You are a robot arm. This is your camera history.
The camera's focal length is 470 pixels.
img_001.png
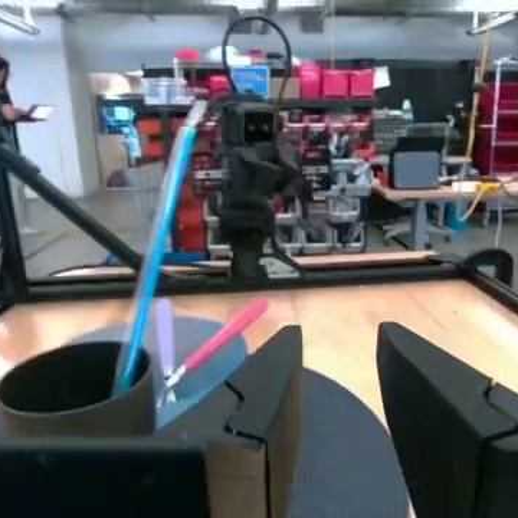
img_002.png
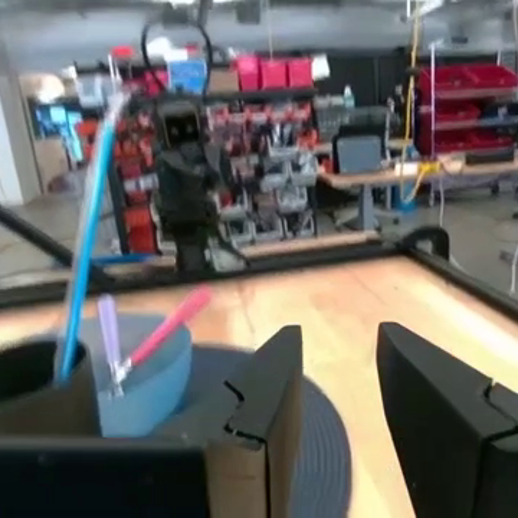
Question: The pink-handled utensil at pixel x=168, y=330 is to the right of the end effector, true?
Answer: No.

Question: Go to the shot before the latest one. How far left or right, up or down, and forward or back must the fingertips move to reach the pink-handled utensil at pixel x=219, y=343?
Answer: 7.7 cm to the left, 16.3 cm down, 27.5 cm forward.

